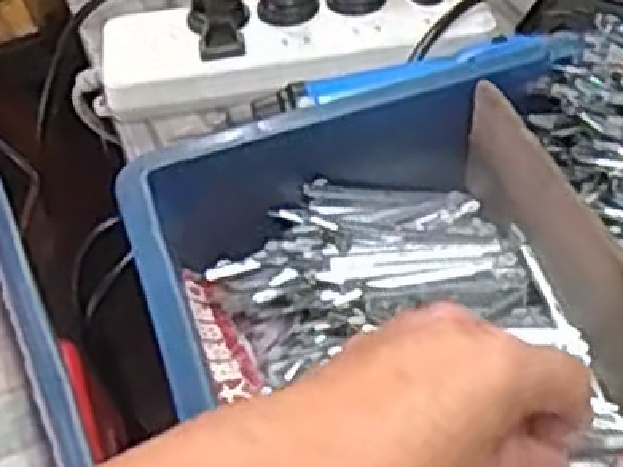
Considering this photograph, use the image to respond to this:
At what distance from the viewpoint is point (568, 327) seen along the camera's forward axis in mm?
474

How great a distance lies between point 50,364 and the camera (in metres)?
0.654

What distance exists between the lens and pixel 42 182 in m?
0.856

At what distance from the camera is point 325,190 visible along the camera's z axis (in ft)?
1.725

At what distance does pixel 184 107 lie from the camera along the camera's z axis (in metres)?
0.628

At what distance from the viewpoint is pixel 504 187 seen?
50.5 cm

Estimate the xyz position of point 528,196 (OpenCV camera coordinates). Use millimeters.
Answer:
(94, -16, 484)

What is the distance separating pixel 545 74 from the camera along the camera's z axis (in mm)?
518

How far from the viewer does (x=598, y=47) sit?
51.0 centimetres

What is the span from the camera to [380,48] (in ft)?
2.064

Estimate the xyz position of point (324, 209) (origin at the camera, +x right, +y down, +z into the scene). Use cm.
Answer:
(0.6, -1.1, 52.4)

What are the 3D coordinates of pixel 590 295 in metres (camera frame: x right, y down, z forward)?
(0.113, 0.025, 0.452)

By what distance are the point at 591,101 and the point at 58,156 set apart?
18.66 inches

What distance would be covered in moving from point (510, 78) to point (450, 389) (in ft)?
0.763
